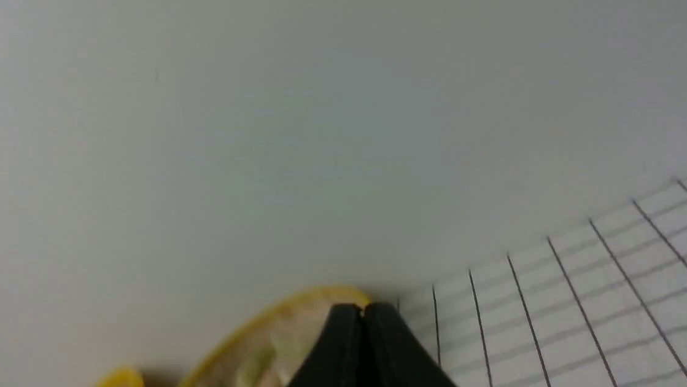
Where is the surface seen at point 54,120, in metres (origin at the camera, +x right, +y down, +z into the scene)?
(-0.254, -0.064, 0.486)

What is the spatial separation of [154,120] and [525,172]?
1.093ft

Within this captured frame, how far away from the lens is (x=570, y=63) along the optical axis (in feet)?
1.48

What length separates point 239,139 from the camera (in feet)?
1.63

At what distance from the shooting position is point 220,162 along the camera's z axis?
20.09 inches

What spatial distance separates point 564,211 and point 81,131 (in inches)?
17.52

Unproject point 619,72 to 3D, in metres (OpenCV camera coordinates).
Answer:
(0.222, -0.098, 0.454)

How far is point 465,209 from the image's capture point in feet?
1.74

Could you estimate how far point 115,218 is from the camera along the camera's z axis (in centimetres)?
54.7

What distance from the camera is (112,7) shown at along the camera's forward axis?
0.43 metres

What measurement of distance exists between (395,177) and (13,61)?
0.34 meters

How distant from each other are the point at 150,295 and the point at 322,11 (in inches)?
14.31

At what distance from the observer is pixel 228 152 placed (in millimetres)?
503

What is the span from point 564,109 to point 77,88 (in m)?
0.41

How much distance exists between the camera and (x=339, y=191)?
0.53 m

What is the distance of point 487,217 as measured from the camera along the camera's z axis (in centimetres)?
53.2

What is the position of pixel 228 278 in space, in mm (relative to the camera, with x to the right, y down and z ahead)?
(-123, 90, 589)

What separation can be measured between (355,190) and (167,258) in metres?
0.21
